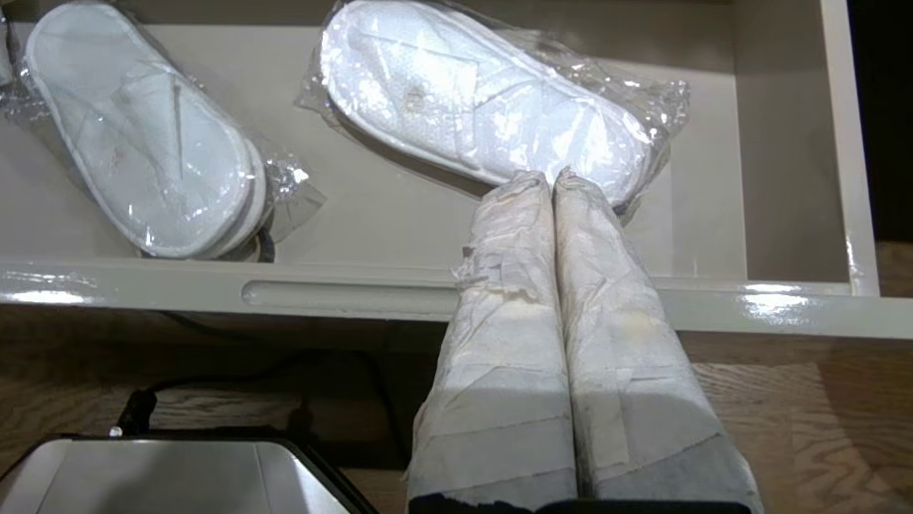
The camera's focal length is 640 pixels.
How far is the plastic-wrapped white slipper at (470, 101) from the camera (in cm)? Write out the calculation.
Actual span ≈ 27.9 cm
Endpoints: (326, 29), (641, 187)
Span in pixels = √((641 - 326)² + (187 - 29)²) = 352 px
Depth = focal length · actual span / span in pixels = 640 · 27.9 / 352 = 50.7 cm
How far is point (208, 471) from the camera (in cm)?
58.5
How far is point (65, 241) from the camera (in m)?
0.509
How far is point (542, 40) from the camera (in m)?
0.548
